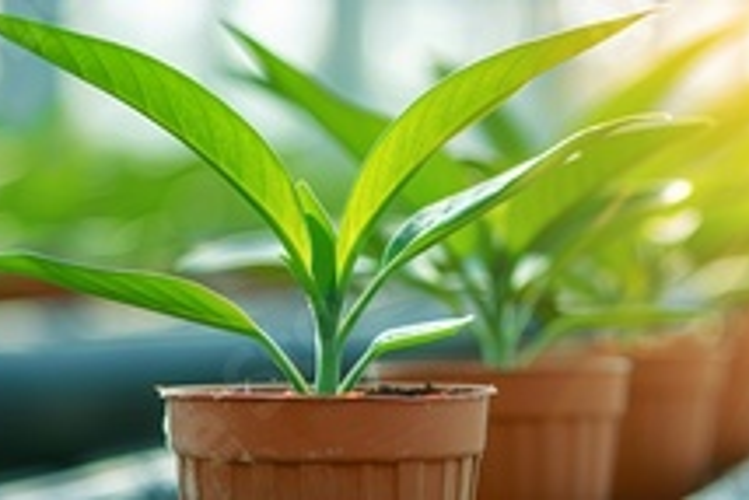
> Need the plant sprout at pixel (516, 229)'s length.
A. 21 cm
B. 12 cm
A
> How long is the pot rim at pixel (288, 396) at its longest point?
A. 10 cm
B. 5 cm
A
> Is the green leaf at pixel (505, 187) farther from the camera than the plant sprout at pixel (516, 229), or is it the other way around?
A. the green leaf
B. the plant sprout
B
